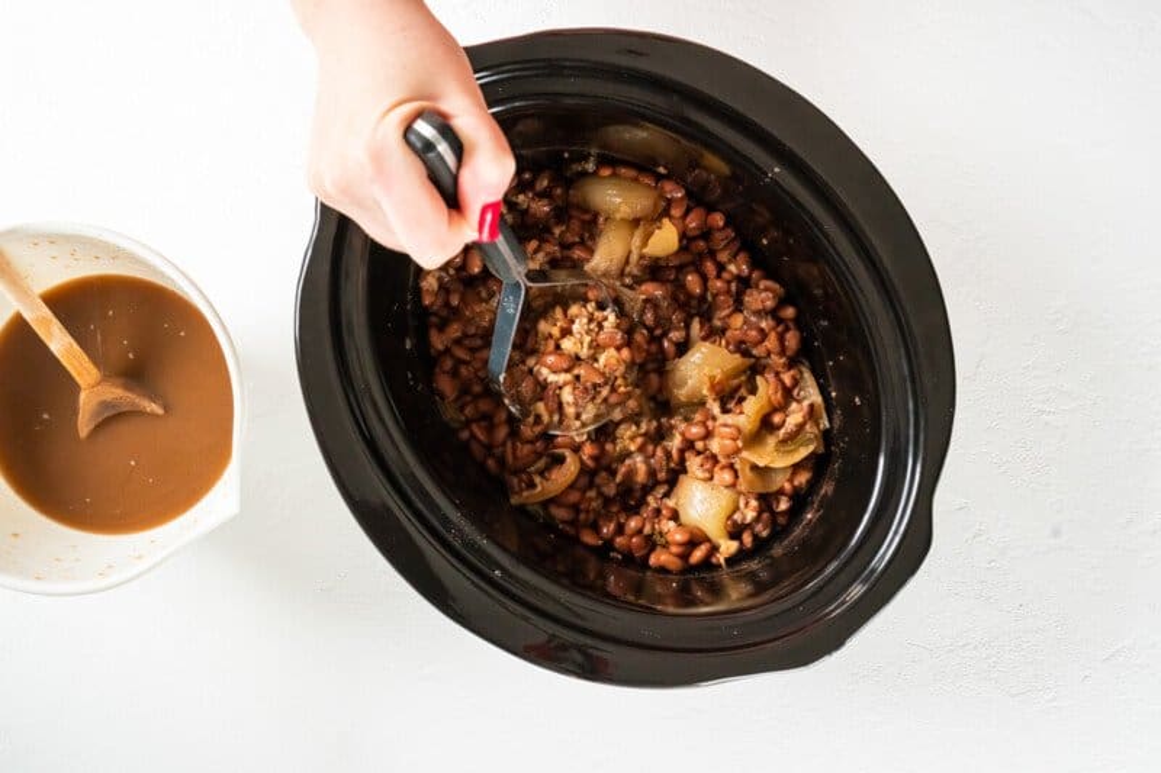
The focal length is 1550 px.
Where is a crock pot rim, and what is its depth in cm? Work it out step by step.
Pixel: (901, 274)
Edge pixels: (304, 298), (942, 437)
Span in the image = sqrt((942 - 304)^2 + (437 - 298)^2) = 653 px
True span: about 29.3 cm
Distance = focal length * true span / span in the image = 1550 * 29.3 / 653 = 69.5 cm
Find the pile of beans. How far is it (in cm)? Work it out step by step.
Pixel: (643, 342)
Edge pixels: (507, 195), (765, 537)
Span in the image = sqrt((765 - 507)^2 + (537 - 195)^2) = 428 px
True span: about 21.1 cm
Distance = focal length * true span / span in the image = 1550 * 21.1 / 428 = 76.4 cm
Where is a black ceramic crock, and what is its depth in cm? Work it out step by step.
Pixel: (843, 332)
Edge pixels: (454, 617), (849, 141)
Span in the image = sqrt((849 - 454)^2 + (617 - 141)^2) = 619 px
True span: about 28.0 cm
Distance = focal length * true span / span in the image = 1550 * 28.0 / 619 = 70.1 cm
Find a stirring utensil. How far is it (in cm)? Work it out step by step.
Pixel: (498, 261)
Edge pixels: (425, 113), (579, 432)
Span in the image = sqrt((579 - 425)^2 + (432 - 113)^2) = 354 px
True span: about 16.0 cm
Distance = focal length * true span / span in the image = 1550 * 16.0 / 354 = 70.1 cm
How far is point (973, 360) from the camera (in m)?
0.806
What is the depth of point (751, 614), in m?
0.701
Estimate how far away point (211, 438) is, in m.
0.740
